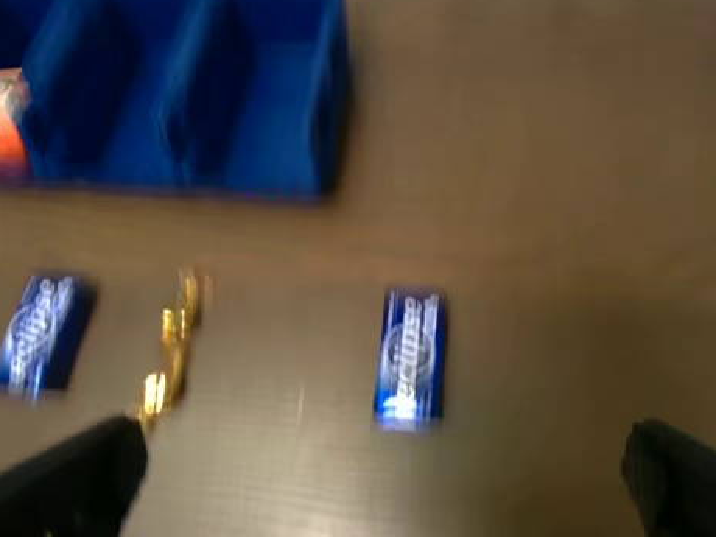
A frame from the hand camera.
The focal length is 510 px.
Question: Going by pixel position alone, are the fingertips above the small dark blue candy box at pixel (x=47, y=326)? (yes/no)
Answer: No.

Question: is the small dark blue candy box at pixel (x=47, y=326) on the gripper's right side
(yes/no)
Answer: no

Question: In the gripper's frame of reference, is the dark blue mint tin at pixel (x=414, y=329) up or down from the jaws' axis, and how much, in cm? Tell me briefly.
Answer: Go 10.7 cm down.

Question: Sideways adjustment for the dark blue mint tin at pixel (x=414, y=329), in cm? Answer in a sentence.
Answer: Compared with the fingertips, the dark blue mint tin at pixel (x=414, y=329) sits off to the side by 1.0 cm right.

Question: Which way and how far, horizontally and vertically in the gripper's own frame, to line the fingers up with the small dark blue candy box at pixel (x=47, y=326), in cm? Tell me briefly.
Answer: You'd move 22.4 cm left and 11.5 cm down.

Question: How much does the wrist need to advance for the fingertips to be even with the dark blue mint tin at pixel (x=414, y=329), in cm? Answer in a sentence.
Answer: The forward offset of the dark blue mint tin at pixel (x=414, y=329) from the gripper's fingertips along the tool axis is 17.8 cm.

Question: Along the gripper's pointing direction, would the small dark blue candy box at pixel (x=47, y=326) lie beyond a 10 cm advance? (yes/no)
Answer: yes

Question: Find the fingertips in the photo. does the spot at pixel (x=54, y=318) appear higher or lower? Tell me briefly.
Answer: In the photo, the spot at pixel (x=54, y=318) appears higher than the fingertips.

